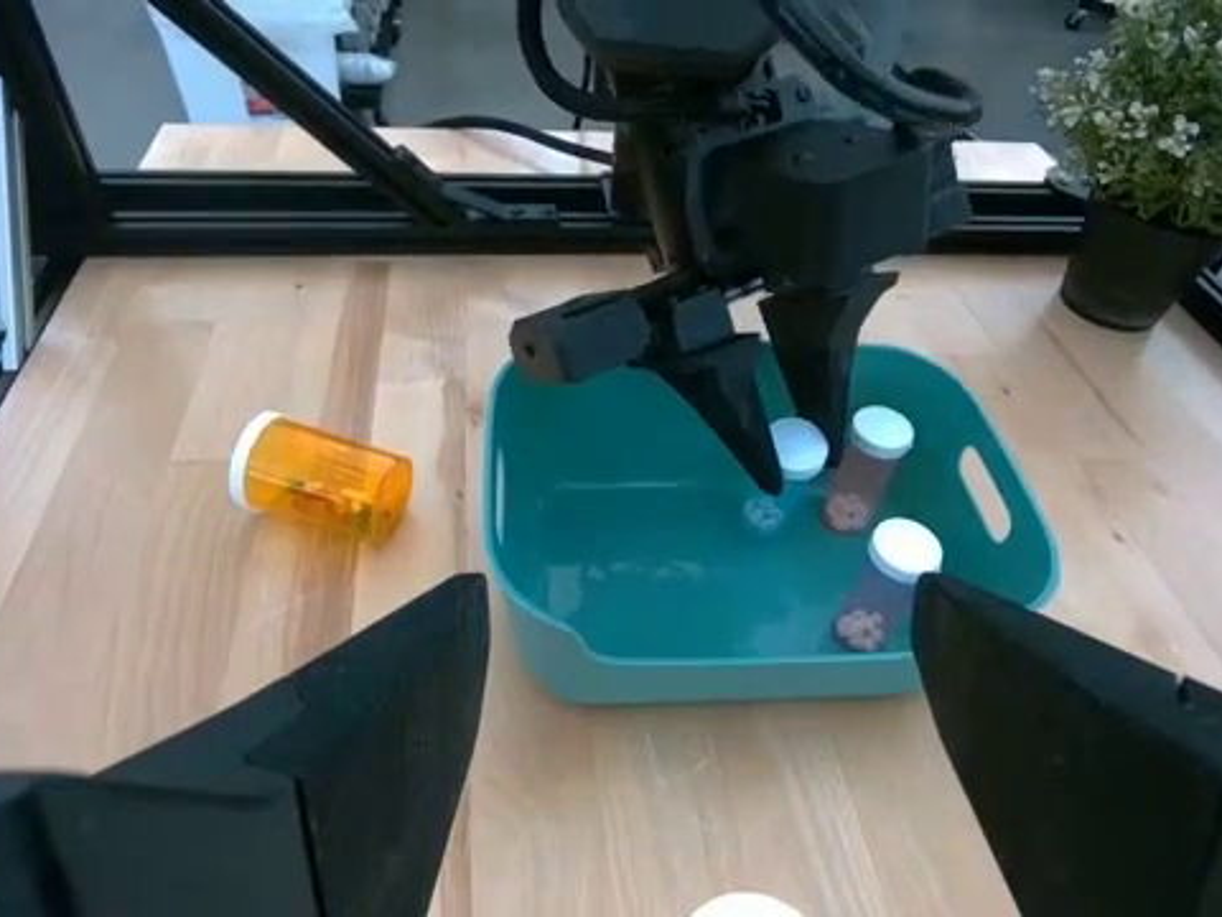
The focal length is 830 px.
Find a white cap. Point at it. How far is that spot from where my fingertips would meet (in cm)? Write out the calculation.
Where the fingertips would meet: at (700, 602), depth: about 10.9 cm
White cap: at (793, 457), depth: about 32.6 cm
Ahead = object depth - fingertip depth = 32.6 - 10.9 = 21.7 cm
Right of the fingertips: about 5.8 cm
Down from the fingertips: about -2.0 cm
Straight-line distance = sqrt(ahead^2 + right^2 + down^2) = sqrt(21.7^2 + 5.8^2 + (-2.0)^2) = 22.6 cm
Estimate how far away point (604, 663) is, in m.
0.275
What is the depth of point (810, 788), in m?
0.305
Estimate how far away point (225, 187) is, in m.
0.526
